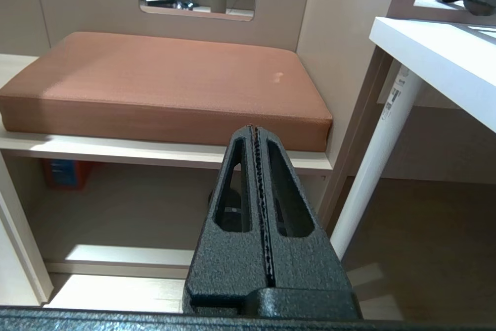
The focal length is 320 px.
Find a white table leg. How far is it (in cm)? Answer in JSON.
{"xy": [406, 85], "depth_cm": 45.7}
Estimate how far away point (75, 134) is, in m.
0.656
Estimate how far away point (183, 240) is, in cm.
89.7
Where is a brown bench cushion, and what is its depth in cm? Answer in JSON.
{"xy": [116, 85], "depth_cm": 66.2}
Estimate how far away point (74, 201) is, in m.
0.962
